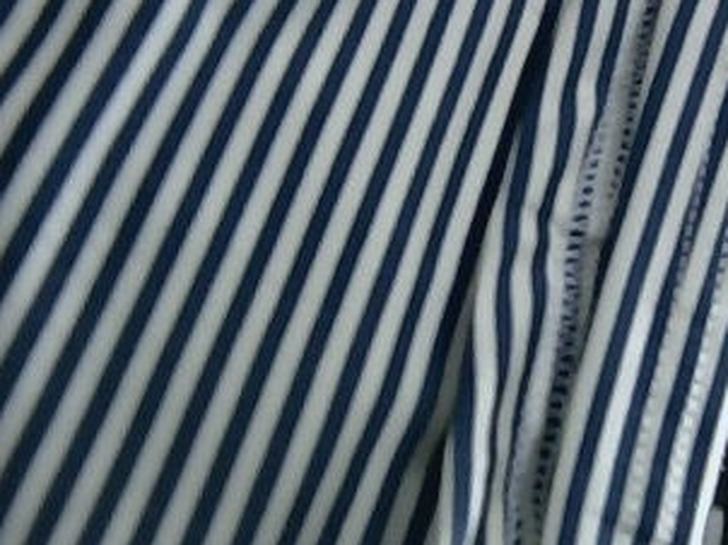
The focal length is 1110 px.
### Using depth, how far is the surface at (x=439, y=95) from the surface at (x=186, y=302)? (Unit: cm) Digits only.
5.4

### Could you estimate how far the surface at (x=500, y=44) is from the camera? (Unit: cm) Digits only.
19.0

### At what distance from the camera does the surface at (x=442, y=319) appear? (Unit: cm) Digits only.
17.3

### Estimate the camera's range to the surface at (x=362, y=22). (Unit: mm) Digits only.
187

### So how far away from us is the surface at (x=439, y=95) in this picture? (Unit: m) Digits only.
0.185

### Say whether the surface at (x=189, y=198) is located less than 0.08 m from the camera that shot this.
no

